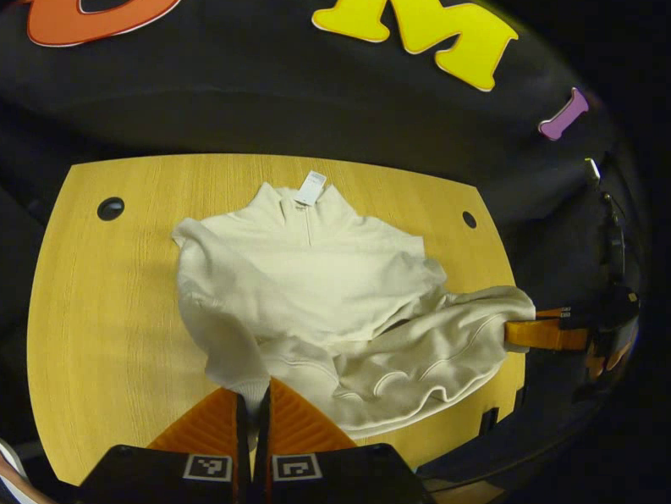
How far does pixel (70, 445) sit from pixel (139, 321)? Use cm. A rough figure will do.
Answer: 29 cm
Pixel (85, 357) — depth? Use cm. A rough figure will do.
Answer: 23 cm
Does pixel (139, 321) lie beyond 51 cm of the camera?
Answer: No
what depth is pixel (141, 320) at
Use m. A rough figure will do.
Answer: 0.30 m
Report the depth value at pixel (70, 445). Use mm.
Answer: 145 mm
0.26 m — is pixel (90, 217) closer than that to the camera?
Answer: No
